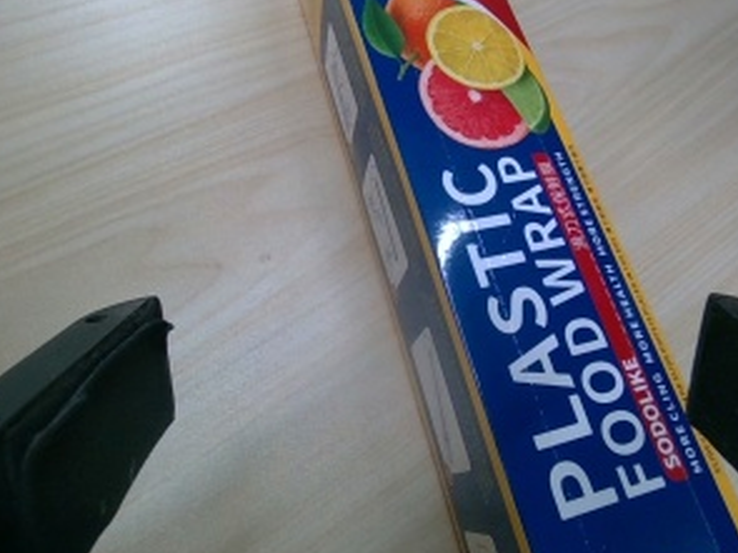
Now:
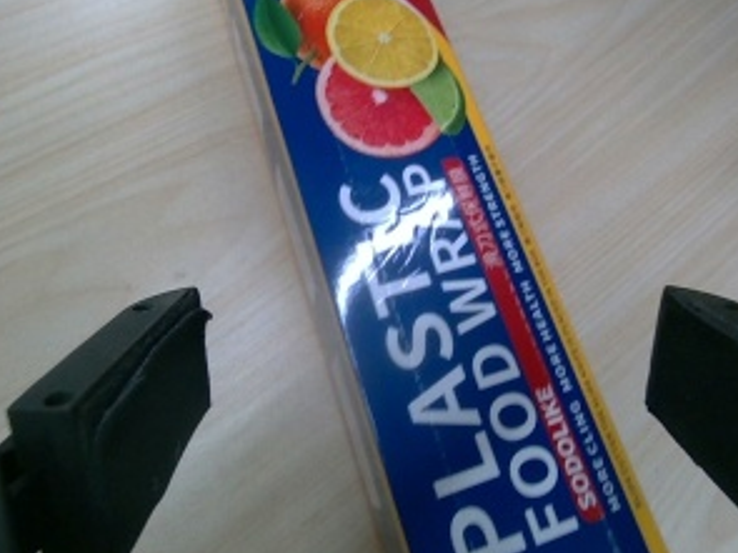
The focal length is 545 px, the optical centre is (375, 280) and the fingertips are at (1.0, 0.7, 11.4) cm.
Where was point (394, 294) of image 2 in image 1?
[493, 267]
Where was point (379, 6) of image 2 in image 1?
[471, 18]
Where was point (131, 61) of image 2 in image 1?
[223, 62]
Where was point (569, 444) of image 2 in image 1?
[653, 410]
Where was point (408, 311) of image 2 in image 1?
[506, 283]
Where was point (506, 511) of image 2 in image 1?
[599, 466]
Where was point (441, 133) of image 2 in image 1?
[530, 131]
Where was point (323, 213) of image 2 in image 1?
[429, 193]
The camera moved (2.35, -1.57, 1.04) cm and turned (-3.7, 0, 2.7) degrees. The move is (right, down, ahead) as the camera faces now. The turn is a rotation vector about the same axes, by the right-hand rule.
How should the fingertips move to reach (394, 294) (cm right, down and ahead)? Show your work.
Same point in image 1: (493, 267)
Lens distortion: small
Without the rotation = (493, 267) rotated by (3.7, 0, -2.7) degrees = (492, 226)
Shift in x = 492 − 394 = 98 px
Pixels from centre = 492 − 375 = 117 px
Depth = (focal length × move right − pixels from centre × move ahead) ÷ shift = (545 × 2.35 − 117 × 1.04) ÷ 98 = (1280.75 − 121.68) ÷ 98 = 1159.07 ÷ 98 = 11.8 cm
Right of the camera = (x − centre x) × depth ÷ focal length = (394 − 375) × 11.8 ÷ 545 = 0.4 cm
Down from the camera = (y − centre y) × depth ÷ focal length = (294 − 280) × 11.8 ÷ 545 = 0.3 cm
From the fingertips = (right, down, depth) − fingertips = (0.4, 0.3, 11.8) − (1.0, 0.7, 11.4) = (-0.6, -0.4, 0.4) cm
Is that point where the fingertips would close? maybe
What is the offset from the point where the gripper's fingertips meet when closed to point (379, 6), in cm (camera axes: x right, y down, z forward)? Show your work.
Same point in image 1: (471, 18)
Lens distortion: small
Without the rotation = (471, 18) rotated by (3.7, 0, -2.7) degrees = (461, -31)
Shift in x = 461 − 379 = 82 px
Pixels from centre = 461 − 375 = 86 px
Depth = (focal length × move right − pixels from centre × move ahead) ÷ shift = (545 × 2.35 − 86 × 1.04) ÷ 82 = (1280.75 − 89.44) ÷ 82 = 1191.31 ÷ 82 = 14.5 cm
Right of the camera = (x − centre x) × depth ÷ focal length = (379 − 375) × 14.5 ÷ 545 = 0.1 cm
Down from the camera = (y − centre y) × depth ÷ focal length = (6 − 280) × 14.5 ÷ 545 = -7.3 cm
From the fingertips = (right, down, depth) − fingertips = (0.1, -7.3, 14.5) − (1.0, 0.7, 11.4) = (-0.9, -8.0, 3.1) cm
Is that point where the fingertips would close? no
